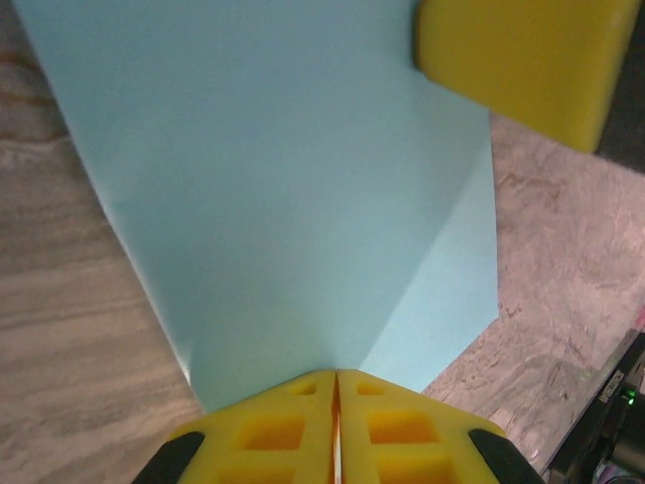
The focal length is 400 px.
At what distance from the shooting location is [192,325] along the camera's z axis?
0.217 ft

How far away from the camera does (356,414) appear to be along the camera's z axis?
0.068 meters

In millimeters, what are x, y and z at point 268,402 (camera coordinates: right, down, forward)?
(-11, 30, 74)

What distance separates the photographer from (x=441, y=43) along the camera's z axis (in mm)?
77

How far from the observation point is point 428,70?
0.083 meters

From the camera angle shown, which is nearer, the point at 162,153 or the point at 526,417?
the point at 162,153

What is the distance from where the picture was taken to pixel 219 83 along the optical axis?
59 mm

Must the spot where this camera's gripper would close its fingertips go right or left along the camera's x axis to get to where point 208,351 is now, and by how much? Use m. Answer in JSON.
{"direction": "left", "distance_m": 0.022}

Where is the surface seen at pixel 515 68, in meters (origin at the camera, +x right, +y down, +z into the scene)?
(0.032, -0.030, 0.067)

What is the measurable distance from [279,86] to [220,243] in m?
0.028

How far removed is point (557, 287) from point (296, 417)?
0.527 ft

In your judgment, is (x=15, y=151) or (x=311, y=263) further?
(x=311, y=263)

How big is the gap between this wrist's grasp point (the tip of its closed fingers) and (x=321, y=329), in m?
0.017

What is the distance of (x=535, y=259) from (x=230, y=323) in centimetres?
13.3

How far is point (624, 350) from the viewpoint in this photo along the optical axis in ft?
1.124

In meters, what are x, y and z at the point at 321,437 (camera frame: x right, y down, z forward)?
(-0.001, 0.031, 0.062)

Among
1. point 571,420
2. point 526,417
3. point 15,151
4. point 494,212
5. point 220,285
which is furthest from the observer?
point 571,420

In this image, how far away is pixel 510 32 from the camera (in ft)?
0.213

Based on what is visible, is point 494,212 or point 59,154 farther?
point 494,212

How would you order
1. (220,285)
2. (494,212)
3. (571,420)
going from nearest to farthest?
(220,285) < (494,212) < (571,420)

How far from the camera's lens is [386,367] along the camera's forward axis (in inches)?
4.20

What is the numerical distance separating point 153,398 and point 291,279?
0.031 metres

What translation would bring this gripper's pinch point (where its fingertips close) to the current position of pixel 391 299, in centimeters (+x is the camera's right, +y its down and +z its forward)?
(1.5, -2.0, 0.8)

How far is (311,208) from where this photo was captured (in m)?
0.077

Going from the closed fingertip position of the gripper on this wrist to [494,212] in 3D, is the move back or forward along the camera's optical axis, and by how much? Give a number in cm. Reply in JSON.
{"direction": "forward", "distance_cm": 3.2}

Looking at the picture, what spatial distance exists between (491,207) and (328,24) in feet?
0.260

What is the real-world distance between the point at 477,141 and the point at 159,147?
86mm
